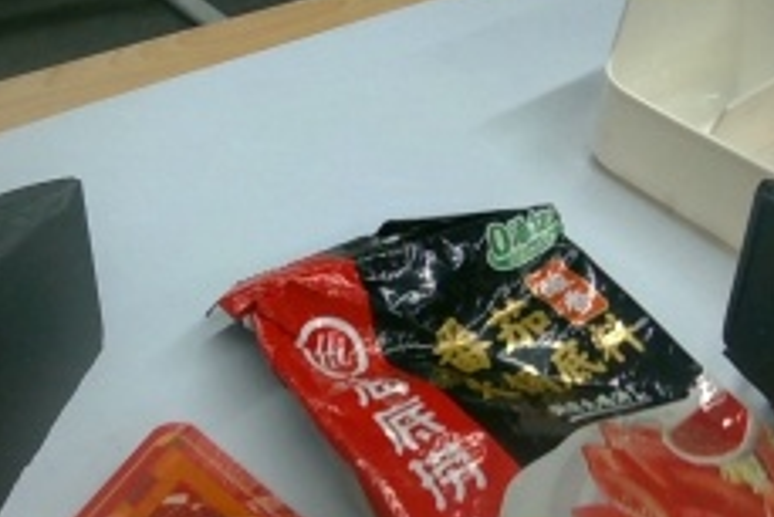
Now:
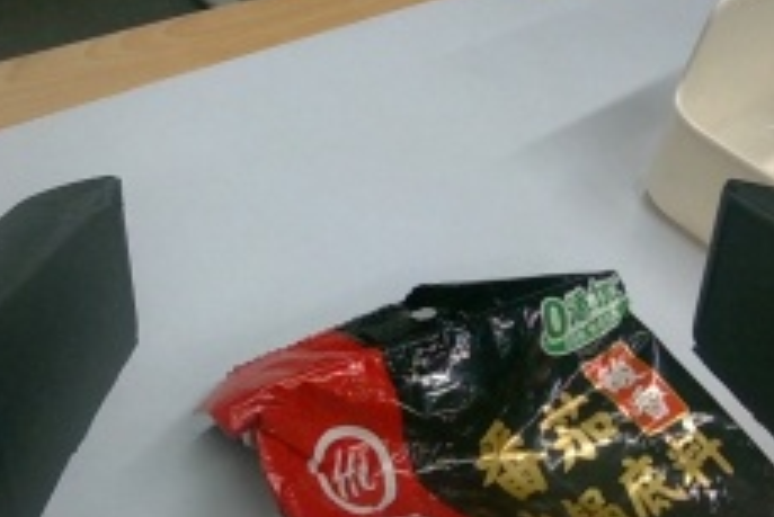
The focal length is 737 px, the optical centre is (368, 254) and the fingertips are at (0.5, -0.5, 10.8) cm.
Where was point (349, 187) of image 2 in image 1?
[333, 153]
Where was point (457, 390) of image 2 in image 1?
[418, 294]
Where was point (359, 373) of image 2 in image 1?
[336, 277]
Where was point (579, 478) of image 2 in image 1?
[518, 358]
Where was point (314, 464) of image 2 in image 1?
[300, 341]
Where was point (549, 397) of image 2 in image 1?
[495, 300]
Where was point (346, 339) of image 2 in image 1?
[325, 256]
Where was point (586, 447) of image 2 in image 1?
[524, 336]
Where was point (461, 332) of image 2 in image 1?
[419, 250]
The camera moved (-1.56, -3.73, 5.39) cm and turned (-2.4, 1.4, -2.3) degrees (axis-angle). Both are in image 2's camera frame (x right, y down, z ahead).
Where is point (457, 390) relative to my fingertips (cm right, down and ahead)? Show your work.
Match in image 1: (418, 294)
Lens distortion: small
With the camera's turn undone = (418, 294) rotated by (2.4, -1.4, 2.3) degrees = (399, 265)
Shift in y = 265 − 390 = -125 px
Pixels from centre = 265 − 254 = 11 px
Depth = (focal length × move down − pixels from centre × move ahead) / shift = (737 × (-3.73) − 11 × 5.39) / (-125) = (-2749.01 − 59.29) / (-125) = -2808.3 / (-125) = 22.5 cm
Right of the camera = (x − centre x) × depth / focal length = (457 − 368) × 22.5 / 737 = 2.7 cm
Down from the camera = (y − centre y) × depth / focal length = (390 − 254) × 22.5 / 737 = 4.2 cm
From the fingertips = (right, down, depth) − fingertips = (2.7, 4.2, 22.5) − (0.5, -0.5, 10.8) = (2.2, 4.7, 11.7) cm
Between the fingers? no
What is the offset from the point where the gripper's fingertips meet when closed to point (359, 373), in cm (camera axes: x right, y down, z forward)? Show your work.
Match in image 1: (336, 277)
Lens distortion: small
With the camera's turn undone = (336, 277) rotated by (2.4, -1.4, 2.3) degrees = (318, 244)
Shift in y = 244 − 373 = -129 px
Pixels from centre = 244 − 254 = -10 px
Depth = (focal length × move down − pixels from centre × move ahead) / shift = (737 × (-3.73) − (-10) × 5.39) / (-129) = (-2749.01 − (-53.9)) / (-129) = -2695.11 / (-129) = 20.9 cm
Right of the camera = (x − centre x) × depth / focal length = (359 − 368) × 20.9 / 737 = -0.3 cm
Down from the camera = (y − centre y) × depth / focal length = (373 − 254) × 20.9 / 737 = 3.4 cm
From the fingertips = (right, down, depth) − fingertips = (-0.3, 3.4, 20.9) − (0.5, -0.5, 10.8) = (-0.8, 3.9, 10.1) cm
Between the fingers? no
